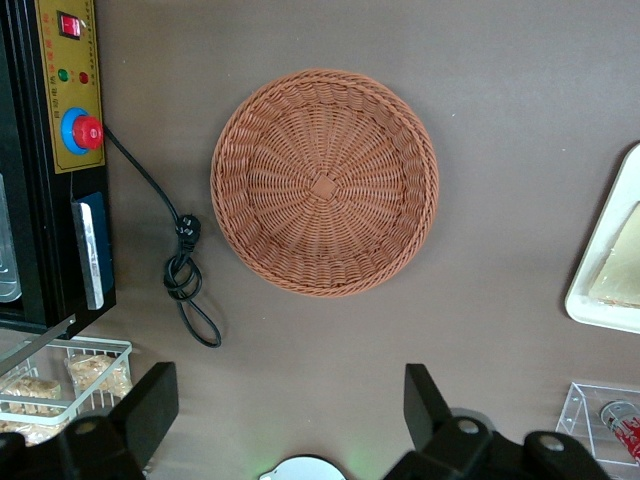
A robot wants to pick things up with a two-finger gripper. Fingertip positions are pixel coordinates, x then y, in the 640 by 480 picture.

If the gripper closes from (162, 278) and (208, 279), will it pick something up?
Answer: Yes

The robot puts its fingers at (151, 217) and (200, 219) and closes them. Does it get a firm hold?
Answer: No

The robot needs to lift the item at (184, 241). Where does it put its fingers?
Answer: [[159, 269], [211, 286]]

